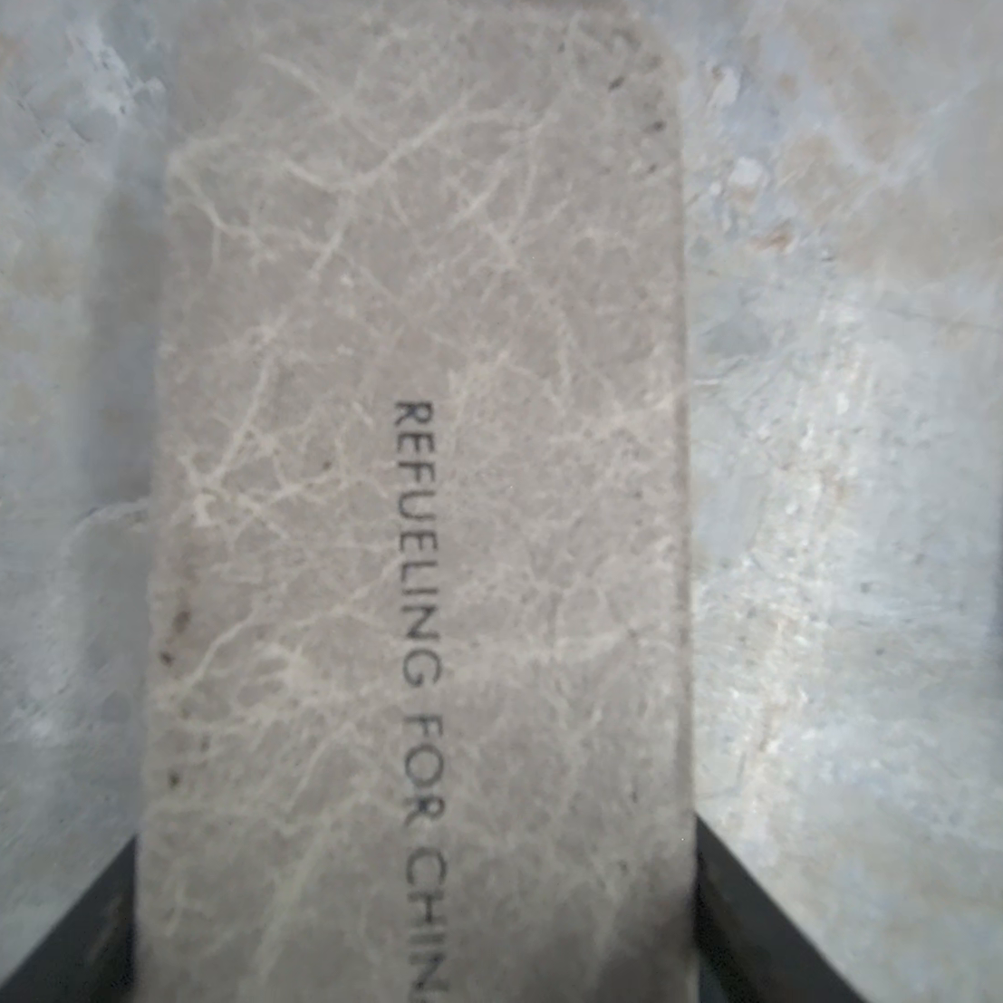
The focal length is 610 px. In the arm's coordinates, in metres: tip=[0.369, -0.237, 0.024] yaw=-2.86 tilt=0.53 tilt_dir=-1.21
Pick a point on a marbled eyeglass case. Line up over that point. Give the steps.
Marbled eyeglass case: pixel (417, 389)
Where the gripper would land: (426, 814)
Error right in the picture ~ 0.001 m
Error up in the picture ~ 0.059 m
Picture right, in the arm's axes = (cos(yaw), sin(yaw)) = (cos(-2.86), sin(-2.86)) = (-0.961, -0.278)
Picture up, in the arm's axes = (-sin(yaw), cos(yaw)) = (0.278, -0.961)
Move = error right * picture right + error up * picture up = 0.001 * (-0.961, -0.278) + 0.059 * (0.278, -0.961) = (0.015, -0.057) m
Target = tip + move = (0.369, -0.237) + (0.015, -0.057) = (0.384, -0.294) m
Distance to move = sqrt(0.015**2 + (-0.057)**2) = 0.059 m
Lined up to begin with (within 0.02 m)? 0.059 >= 0.02, so no
